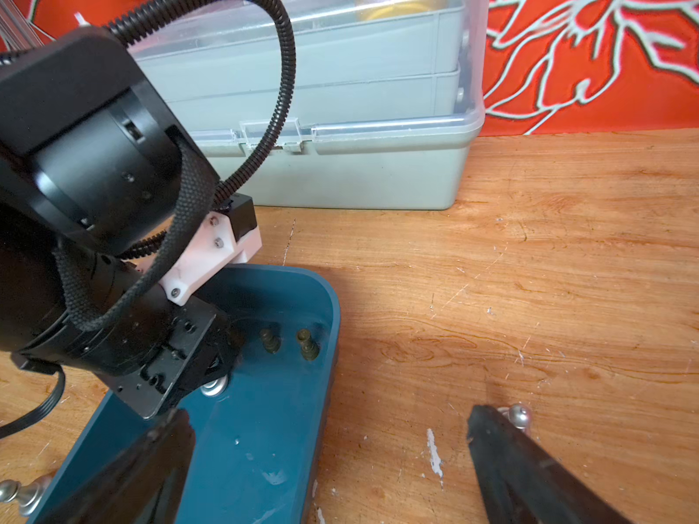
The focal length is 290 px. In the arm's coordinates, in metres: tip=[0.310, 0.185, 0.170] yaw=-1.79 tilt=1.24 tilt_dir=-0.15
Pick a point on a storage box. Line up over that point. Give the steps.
Storage box: pixel (387, 112)
Where the gripper would land: (373, 497)
Gap right in the picture ≈ 0.050 m
Gap up in the picture ≈ 0.277 m
Picture right, in the arm's axes = (cos(yaw), sin(yaw)) = (cos(-1.79), sin(-1.79)) = (-0.217, -0.976)
Picture up, in the arm's axes = (-sin(yaw), cos(yaw)) = (0.976, -0.217)
Move = gap right × picture right + gap up × picture up = 0.050 × (-0.217, -0.976) + 0.277 × (0.976, -0.217) = (0.260, -0.109) m
Target = tip + move = (0.310, 0.185) + (0.260, -0.109) = (0.570, 0.076) m
Length of the move = √(0.260² + (-0.109)²) = 0.282 m
Lined up to begin with (within 0.02 m)? 0.282 ≥ 0.02, so no
